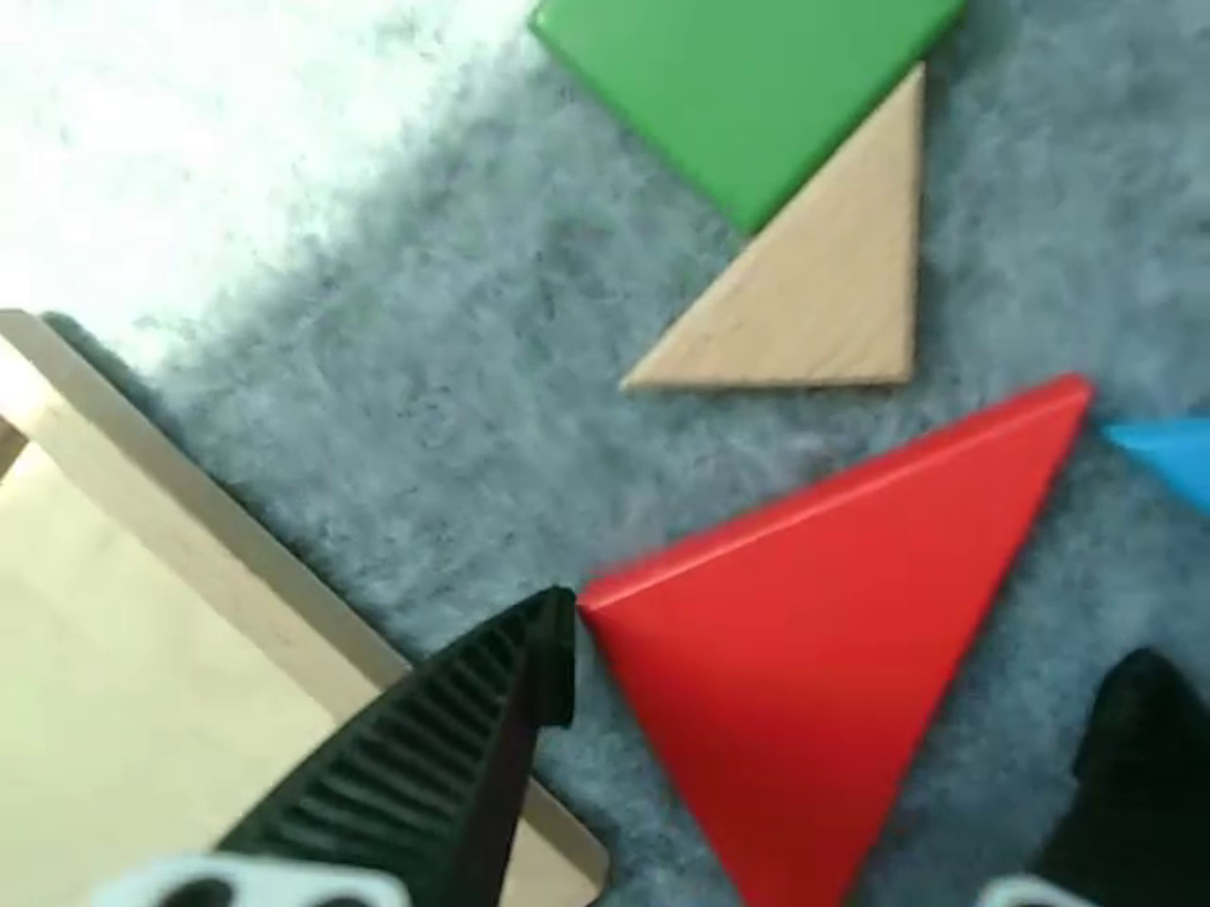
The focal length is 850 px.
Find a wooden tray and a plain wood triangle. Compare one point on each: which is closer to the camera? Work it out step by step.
Wooden tray: at (210, 539), depth ≈ 12.1 cm
Plain wood triangle: at (813, 305), depth ≈ 9.8 cm
Depths: 9.8 < 12.1
Closer: plain wood triangle
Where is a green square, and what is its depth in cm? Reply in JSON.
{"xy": [747, 78], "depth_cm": 9.2}
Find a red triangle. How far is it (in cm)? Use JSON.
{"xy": [851, 569], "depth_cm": 10.3}
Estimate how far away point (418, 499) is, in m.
0.123
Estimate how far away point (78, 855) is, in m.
0.151
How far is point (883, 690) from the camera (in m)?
0.107
